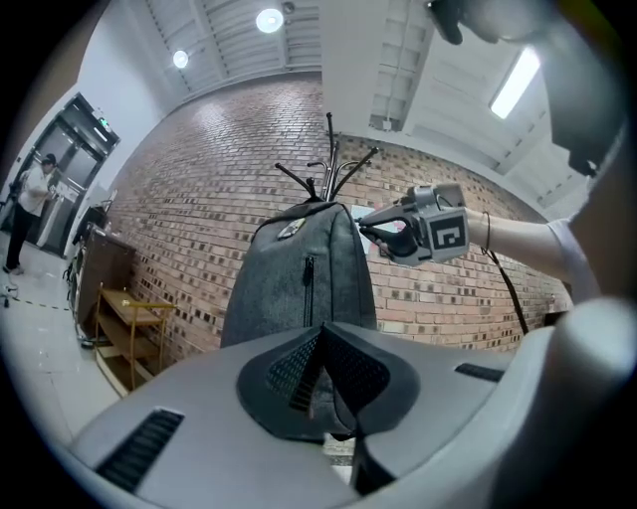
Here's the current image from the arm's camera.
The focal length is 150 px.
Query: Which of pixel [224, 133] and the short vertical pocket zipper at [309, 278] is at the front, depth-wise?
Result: the short vertical pocket zipper at [309, 278]
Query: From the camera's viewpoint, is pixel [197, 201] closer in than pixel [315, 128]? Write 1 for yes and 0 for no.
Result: 1
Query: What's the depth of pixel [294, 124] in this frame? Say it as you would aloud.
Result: one thousand two hundred seventy-two millimetres
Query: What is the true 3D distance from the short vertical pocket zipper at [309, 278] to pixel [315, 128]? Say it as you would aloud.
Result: one thousand six hundred eighteen millimetres
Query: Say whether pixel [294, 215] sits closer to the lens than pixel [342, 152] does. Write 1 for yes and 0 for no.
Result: 1
